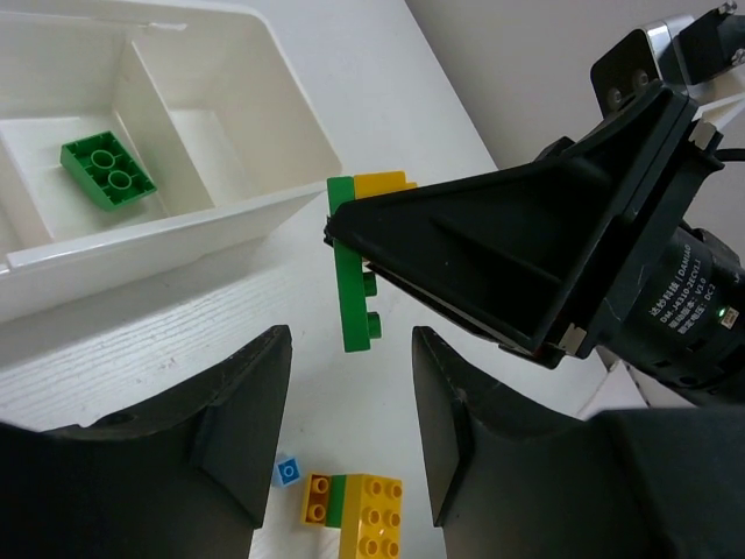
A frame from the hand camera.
Question: The white tray @ column 192, row 84 doesn't move. Which way, right or left, does the yellow brick @ column 370, row 518 need to travel in the image to reach it?
Answer: left

Question: Tell me the move, in the camera's own directions (left/right, up/down, forward/back), that brings the yellow brick @ column 370, row 518 to where the green brick @ column 99, row 163 is. Use millimeters. No need to be exact. Positive means left and up and forward.
Answer: (+174, +217, +19)

Question: Vertically in the frame, which direction is the yellow brick @ column 370, row 518 from the white tray @ column 192, row 84: down or up?
Answer: down

Question: Would moving the gripper ahead by 500mm carry its fingertips past the white tray @ column 192, row 84? Return a boolean.
Answer: true

